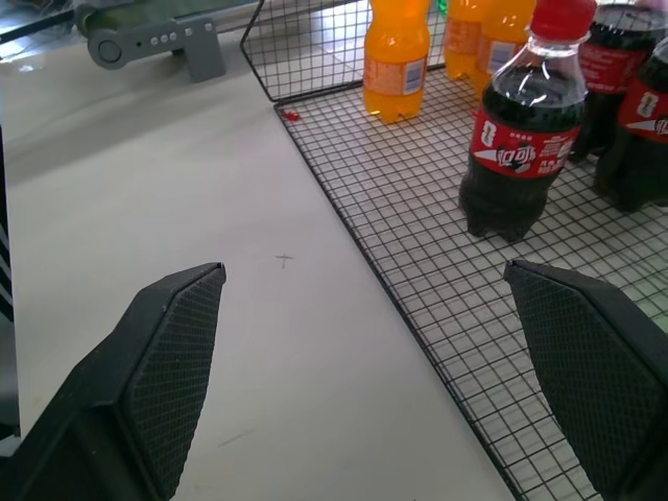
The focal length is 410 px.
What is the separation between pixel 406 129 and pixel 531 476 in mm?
317

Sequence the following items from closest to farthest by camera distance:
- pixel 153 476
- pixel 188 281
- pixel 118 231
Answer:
1. pixel 153 476
2. pixel 188 281
3. pixel 118 231

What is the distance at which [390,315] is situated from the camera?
0.268 metres

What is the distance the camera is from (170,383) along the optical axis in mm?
69

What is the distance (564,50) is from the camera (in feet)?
0.733

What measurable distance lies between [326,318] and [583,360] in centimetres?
20.2

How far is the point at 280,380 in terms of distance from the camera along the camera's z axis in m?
0.241

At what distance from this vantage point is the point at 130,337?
6.6 centimetres

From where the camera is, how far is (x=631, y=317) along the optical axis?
0.223ft

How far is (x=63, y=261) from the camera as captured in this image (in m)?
0.314

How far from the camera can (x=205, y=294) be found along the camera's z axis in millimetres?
88

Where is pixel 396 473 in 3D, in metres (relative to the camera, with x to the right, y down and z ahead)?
(0.034, 0.113, 0.205)

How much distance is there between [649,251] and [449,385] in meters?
0.190

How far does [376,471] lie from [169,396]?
17.1 cm

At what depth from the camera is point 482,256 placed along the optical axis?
0.981ft

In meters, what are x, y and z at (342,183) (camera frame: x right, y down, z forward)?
(0.013, -0.056, 0.360)

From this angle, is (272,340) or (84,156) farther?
(84,156)

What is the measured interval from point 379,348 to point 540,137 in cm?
15.9

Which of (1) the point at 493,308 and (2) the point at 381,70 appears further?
(2) the point at 381,70

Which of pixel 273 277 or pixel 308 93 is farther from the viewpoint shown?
pixel 308 93

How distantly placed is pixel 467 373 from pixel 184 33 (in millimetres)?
451

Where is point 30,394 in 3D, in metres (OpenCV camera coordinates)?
(-0.176, 0.087, 0.242)

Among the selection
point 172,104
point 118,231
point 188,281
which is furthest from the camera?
point 172,104
